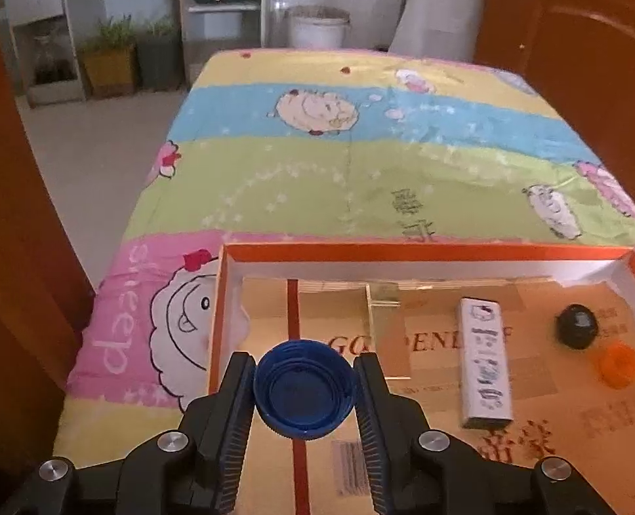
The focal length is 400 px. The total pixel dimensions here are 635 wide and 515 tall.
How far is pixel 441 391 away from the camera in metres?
0.196

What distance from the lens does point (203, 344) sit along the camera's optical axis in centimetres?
21.0

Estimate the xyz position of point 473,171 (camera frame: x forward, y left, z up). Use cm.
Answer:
(34.3, -14.2, 7.8)

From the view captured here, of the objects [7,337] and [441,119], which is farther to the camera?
[441,119]

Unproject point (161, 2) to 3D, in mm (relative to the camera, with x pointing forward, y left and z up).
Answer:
(1445, 690, 1140)

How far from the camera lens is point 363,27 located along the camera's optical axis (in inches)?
70.92

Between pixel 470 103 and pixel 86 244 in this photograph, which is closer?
pixel 470 103

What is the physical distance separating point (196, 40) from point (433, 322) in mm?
1725

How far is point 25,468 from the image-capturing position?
5.98 inches

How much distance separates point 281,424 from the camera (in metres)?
0.109

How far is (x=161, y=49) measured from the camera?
1.452m

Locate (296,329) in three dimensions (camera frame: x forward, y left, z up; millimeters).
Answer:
(218, 11, -39)

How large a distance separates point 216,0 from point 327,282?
1.614 meters

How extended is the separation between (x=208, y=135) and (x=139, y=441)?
0.281 meters

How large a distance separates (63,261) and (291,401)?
0.565 ft

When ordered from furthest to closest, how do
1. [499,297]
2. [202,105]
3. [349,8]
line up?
[349,8] → [202,105] → [499,297]

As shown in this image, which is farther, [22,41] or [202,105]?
[22,41]

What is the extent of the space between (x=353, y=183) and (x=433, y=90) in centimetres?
24.5

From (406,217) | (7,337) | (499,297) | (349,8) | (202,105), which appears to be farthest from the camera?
(349,8)

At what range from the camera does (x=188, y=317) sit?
0.221 metres

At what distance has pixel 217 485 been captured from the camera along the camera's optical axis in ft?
0.214

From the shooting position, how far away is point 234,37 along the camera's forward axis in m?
1.602

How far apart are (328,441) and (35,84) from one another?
2057 millimetres
